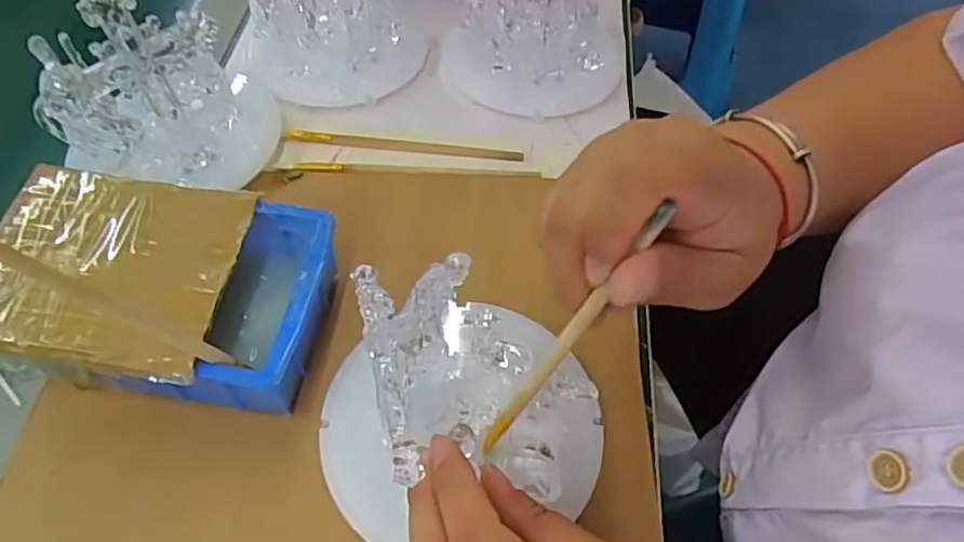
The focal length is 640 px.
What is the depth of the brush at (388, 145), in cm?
41.6
